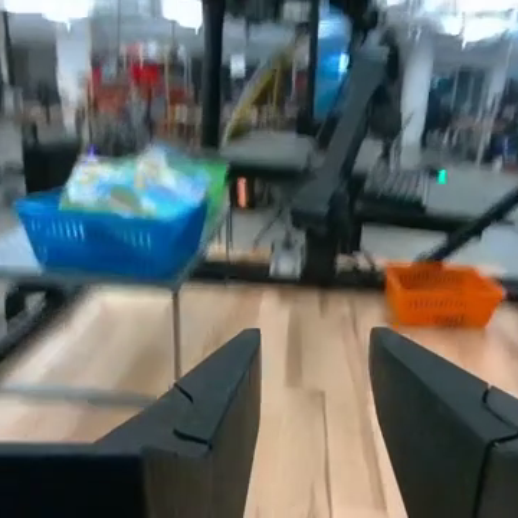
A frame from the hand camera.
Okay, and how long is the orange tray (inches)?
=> 6in
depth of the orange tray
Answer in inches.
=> 25in
